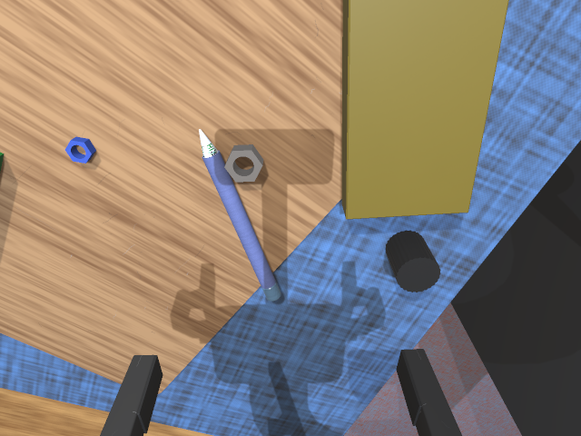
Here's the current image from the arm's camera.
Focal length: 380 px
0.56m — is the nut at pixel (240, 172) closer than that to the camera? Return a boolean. true
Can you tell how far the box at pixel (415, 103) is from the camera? 0.192m
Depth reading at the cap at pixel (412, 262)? 0.232m
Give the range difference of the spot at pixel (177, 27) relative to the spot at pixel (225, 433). -0.176m
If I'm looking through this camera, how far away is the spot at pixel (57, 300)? 0.284m
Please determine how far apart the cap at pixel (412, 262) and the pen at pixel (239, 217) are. 0.109m
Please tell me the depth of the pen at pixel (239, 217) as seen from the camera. 0.237m
